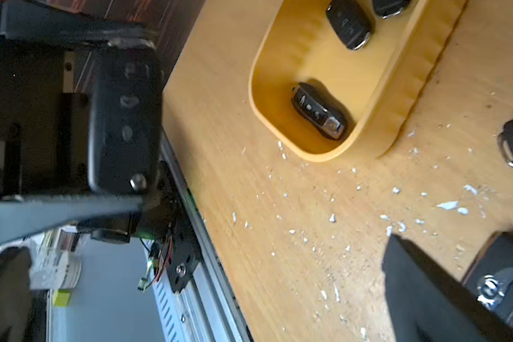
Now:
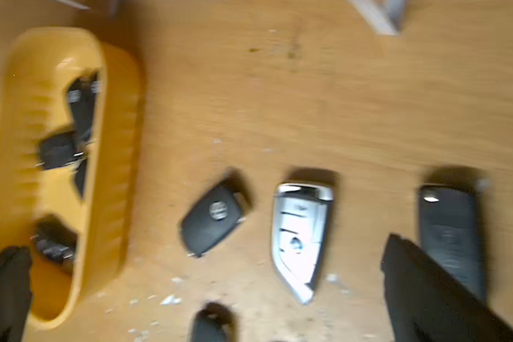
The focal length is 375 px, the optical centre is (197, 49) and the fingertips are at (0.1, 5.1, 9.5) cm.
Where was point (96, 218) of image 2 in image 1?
[391, 84]
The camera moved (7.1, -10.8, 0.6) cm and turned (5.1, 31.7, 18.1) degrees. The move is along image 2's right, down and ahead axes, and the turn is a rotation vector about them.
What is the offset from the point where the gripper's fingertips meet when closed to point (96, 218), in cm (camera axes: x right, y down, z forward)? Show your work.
In image 1: (391, 84)
Lens distortion: small
Corrected for the turn = (391, 84) rotated by (-5.1, -31.7, -18.1) degrees = (178, 88)
Shift in y = 88 − 218 = -130 px
Pixels from centre = 88 − 49 = 39 px
Depth = (focal length × move down − pixels from centre × move ahead) ÷ shift = (375 × (-10.8) − 39 × 0.6) ÷ (-130) = (-4050 − 23.4) ÷ (-130) = -4073.4 ÷ (-130) = 31.3 cm
Right of the camera ≈ -8.5 cm
Down from the camera ≈ 13.2 cm
Offset = (right, down, depth) − fingertips = (-8.5, 13.2, 31.3) − (0.1, 5.1, 9.5) = (-8.6, 8.1, 21.8) cm
Would the fingertips close on that exact spot? no
